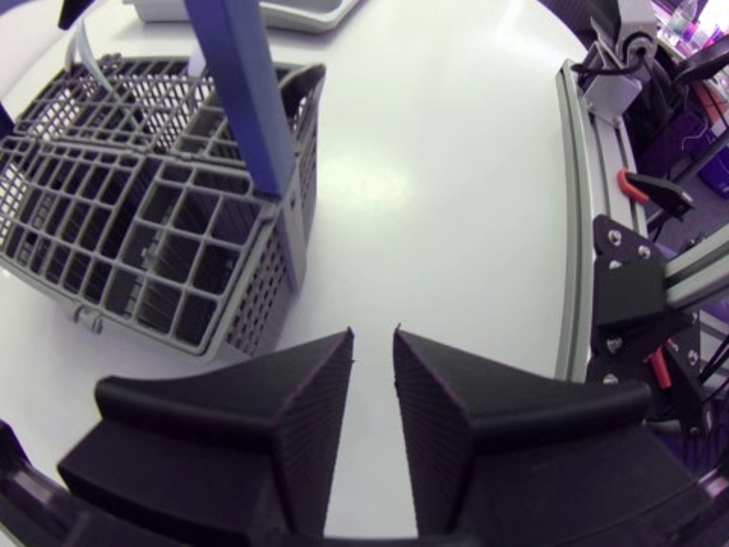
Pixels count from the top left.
<question>For this image, determine the depth of the surface at [506, 172].</question>
<answer>The camera is 29.5 cm from the surface at [506, 172].</answer>
<question>Camera-to-surface at [271, 170] range?</question>
<answer>12.0 cm from the camera.</answer>
<question>Is the surface at [643, 164] nearer to the camera than the surface at [293, 290], or the other way round?</question>
<answer>The surface at [293, 290] is the nearer one.</answer>
